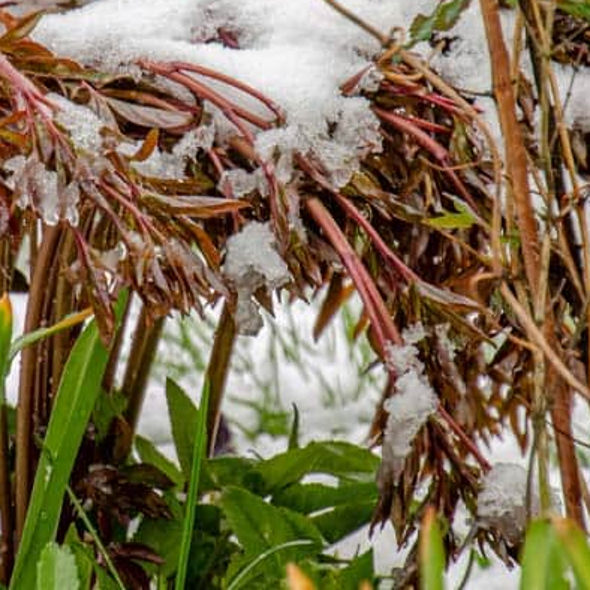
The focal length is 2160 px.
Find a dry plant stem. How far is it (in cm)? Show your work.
Position in the image: (32, 369)
Endpoints: (14, 545), (47, 225)
Span in pixels = √((47 - 14)² + (545 - 225)²) = 322 px
Physical span ≈ 18.6 cm
Depth = focal length · physical span / span in pixels = 2160 · 18.6 / 322 = 124.8 cm
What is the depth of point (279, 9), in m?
1.229
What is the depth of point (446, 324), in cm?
111.8
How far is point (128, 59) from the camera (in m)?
1.167
